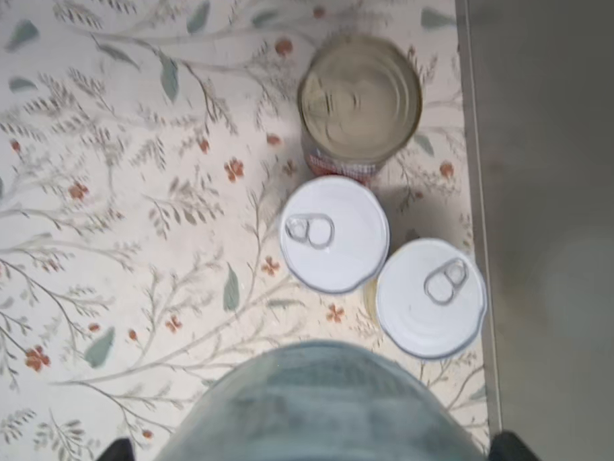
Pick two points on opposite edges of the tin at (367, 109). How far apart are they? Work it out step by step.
Real size ≈ 7.4 cm
Endpoints: (297, 95), (418, 120)
Size in the image = √((418 - 297)² + (120 - 95)²) = 124 px
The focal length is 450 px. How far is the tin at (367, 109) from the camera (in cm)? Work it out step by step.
Depth = focal length · real size / size in the image = 450 · 7.4 / 124 = 26.9 cm
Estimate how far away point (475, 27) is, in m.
0.355
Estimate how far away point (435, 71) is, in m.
0.380
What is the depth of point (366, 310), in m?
0.360
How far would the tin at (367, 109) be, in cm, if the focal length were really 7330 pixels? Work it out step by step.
Depth = focal length · real size / size in the image = 7330 · 7.4 / 124 = 437.4 cm
